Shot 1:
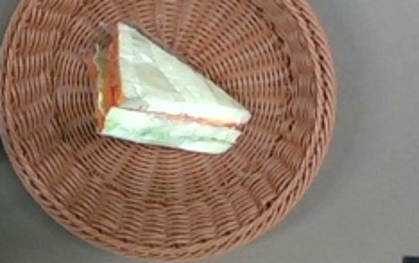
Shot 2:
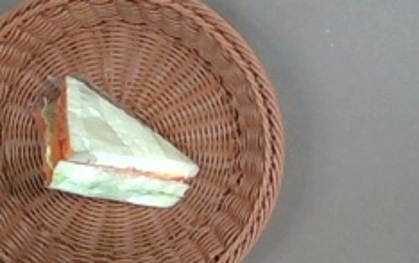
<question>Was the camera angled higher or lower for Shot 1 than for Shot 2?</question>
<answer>lower</answer>
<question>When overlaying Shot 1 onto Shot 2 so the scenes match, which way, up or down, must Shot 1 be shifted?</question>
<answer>down</answer>
